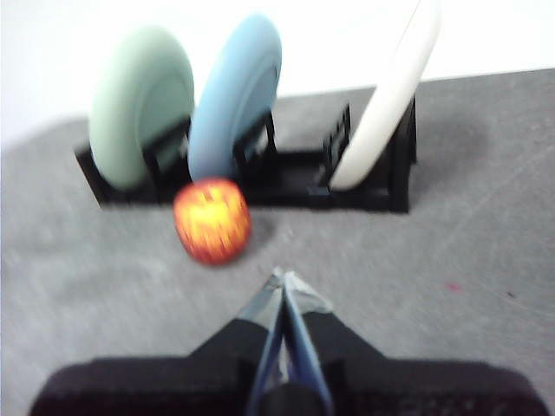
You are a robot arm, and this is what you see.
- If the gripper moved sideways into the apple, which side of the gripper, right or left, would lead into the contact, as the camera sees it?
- left
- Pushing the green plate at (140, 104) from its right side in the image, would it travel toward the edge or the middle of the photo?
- the edge
